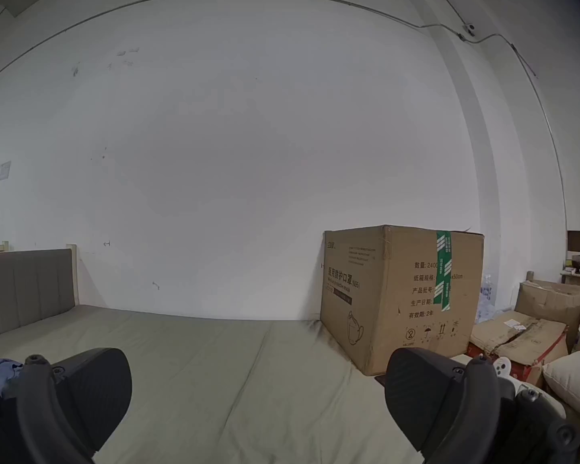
Query: Point (153, 382) is how far from the camera? A rough figure will do.
Result: Approximately 48 cm
Query: Please tell me whether point (295, 440) or point (194, 245) is farther from the camera.
Result: Point (194, 245)
Query: From this vantage point, how far off is point (388, 188)? A rough figure will do.
Result: Approximately 137 cm
Query: depth from camera for point (128, 76)
A rough figure will do.
Result: Approximately 108 cm
Query: Let me know the depth of point (70, 158). A rough figure will do.
Result: Approximately 99 cm
Query: Depth reading at point (257, 203)? A rough figure will do.
Result: Approximately 121 cm
Query: What distance is there between point (257, 203) and point (70, 158)? A rough figure will do.
Result: Approximately 133 cm
